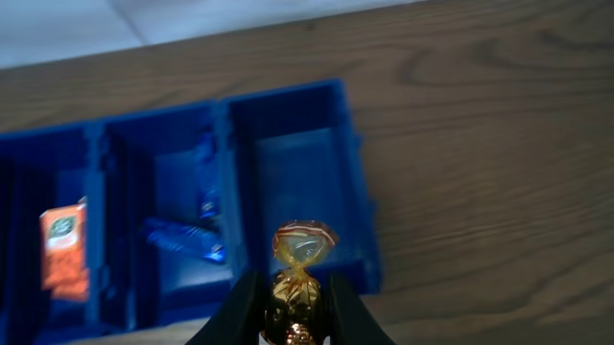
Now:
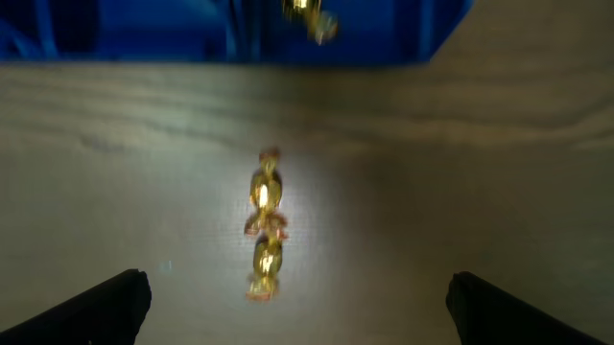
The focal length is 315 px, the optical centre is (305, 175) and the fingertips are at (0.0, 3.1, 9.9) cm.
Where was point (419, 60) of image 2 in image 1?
[372, 293]
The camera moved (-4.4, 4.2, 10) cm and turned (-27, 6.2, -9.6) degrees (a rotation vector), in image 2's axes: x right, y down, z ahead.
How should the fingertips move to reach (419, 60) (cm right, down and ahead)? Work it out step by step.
Same point in image 1: (372, 293)
Lens distortion: small
Without the rotation = (372, 293) rotated by (27, -6.2, 9.6) degrees = (327, 145)
Shift in x = 327 - 419 = -92 px
Pixels from centre = 327 - 305 = 22 px
Depth = (focal length * move right - pixels from centre * move ahead) / shift = (315 * (-4.4) - 22 * 10) / (-92) = (-1386 - 220) / (-92) = -1606 / (-92) = 17.5 cm
Right of the camera = (x - centre x) * depth / focal length = (419 - 305) * 17.5 / 315 = 6.3 cm
Down from the camera = (y - centre y) * depth / focal length = (60 - 175) * 17.5 / 315 = -6.4 cm
Offset = (right, down, depth) - fingertips = (6.3, -6.4, 17.5) - (0.0, 3.1, 9.9) = (6.3, -9.5, 7.6) cm
Would closing now pinch that exact spot? no
